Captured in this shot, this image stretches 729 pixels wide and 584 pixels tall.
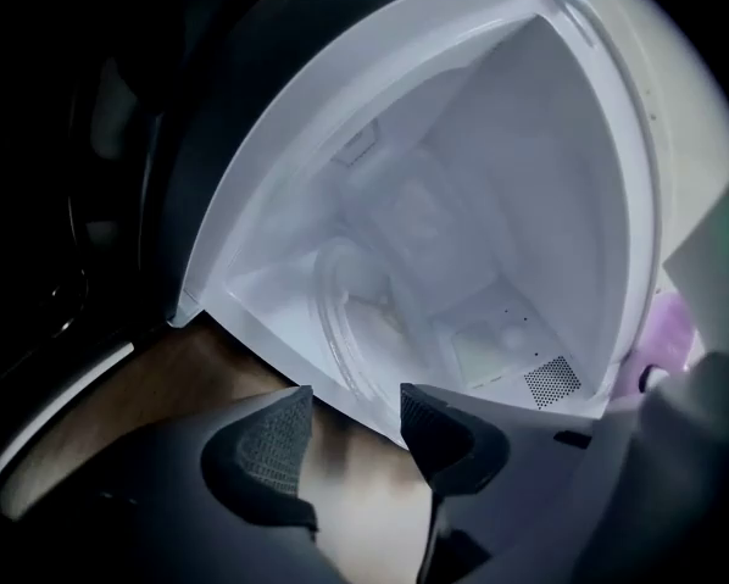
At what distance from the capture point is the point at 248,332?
0.297ft

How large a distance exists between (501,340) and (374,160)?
0.312 m

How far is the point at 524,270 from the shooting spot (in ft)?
0.764

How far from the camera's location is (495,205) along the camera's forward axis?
0.702 feet

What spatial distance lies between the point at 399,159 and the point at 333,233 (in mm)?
150

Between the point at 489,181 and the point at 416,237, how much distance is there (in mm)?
148

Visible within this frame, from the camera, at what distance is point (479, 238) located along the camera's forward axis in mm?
283

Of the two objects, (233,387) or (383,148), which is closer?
(233,387)

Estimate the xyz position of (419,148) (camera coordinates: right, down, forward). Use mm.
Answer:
(82, -210, 226)

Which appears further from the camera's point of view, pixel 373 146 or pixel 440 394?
pixel 373 146

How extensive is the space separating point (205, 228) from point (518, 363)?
0.313 m

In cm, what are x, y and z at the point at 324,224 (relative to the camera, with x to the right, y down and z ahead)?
(-5.1, -8.7, 22.8)

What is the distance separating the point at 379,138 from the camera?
0.588 ft

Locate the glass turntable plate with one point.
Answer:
(369, 324)

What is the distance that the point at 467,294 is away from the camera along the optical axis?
344 mm

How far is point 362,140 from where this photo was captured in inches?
6.06

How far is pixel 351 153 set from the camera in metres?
0.165

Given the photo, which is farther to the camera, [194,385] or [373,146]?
[373,146]
